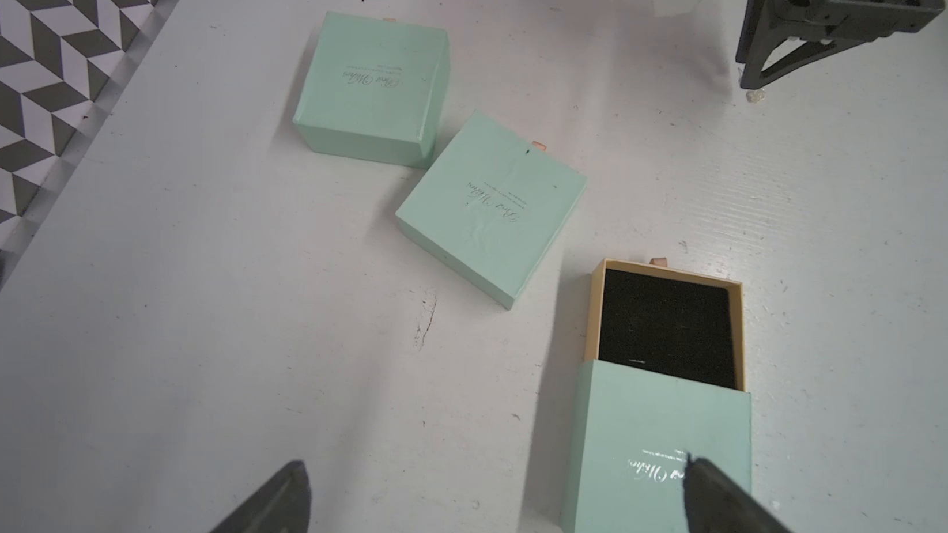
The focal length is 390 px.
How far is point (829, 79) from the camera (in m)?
0.311
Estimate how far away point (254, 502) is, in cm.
7.8
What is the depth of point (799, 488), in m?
0.231
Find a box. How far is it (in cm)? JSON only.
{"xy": [378, 75], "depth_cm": 26.5}
